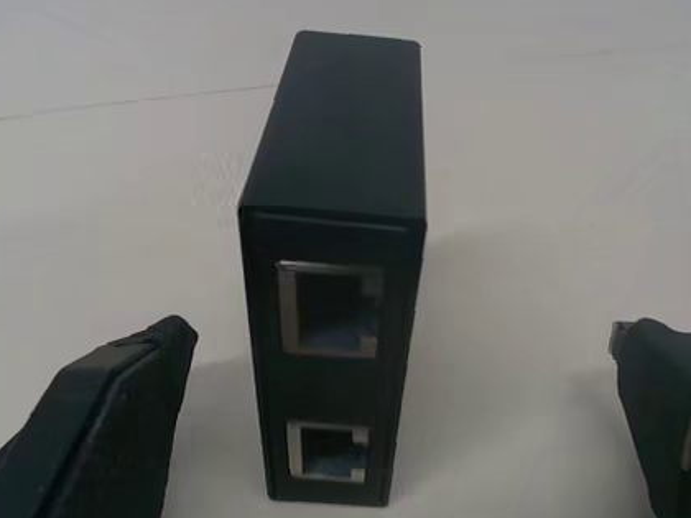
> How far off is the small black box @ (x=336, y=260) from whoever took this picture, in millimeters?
Roughly 69 mm from the viewpoint.
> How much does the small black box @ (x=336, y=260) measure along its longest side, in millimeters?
That's around 73 mm.
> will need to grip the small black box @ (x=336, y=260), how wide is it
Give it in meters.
0.020 m wide.
